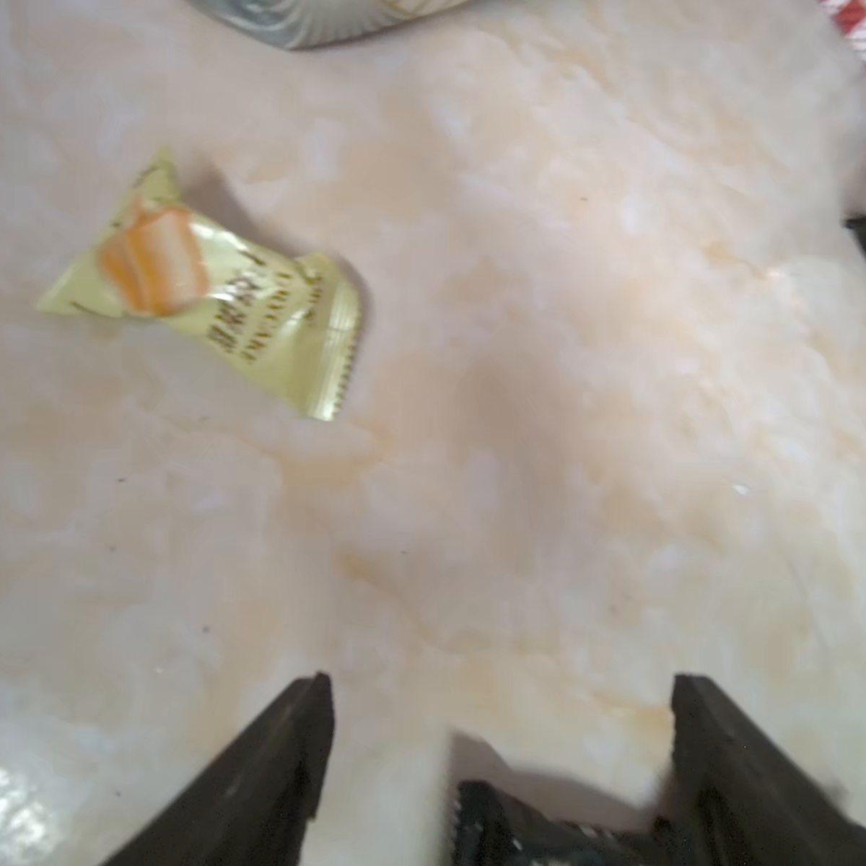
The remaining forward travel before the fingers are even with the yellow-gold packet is 0.068 metres.
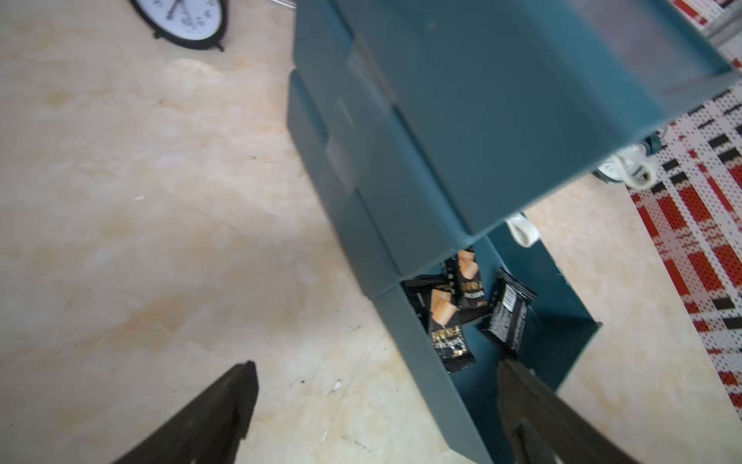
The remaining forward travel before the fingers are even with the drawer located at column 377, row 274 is 0.113 metres.
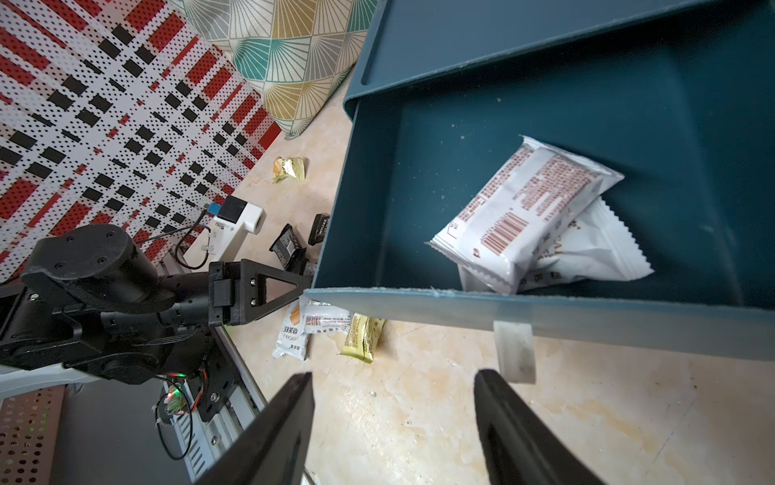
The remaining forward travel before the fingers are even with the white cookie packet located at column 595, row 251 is 0.052 metres.
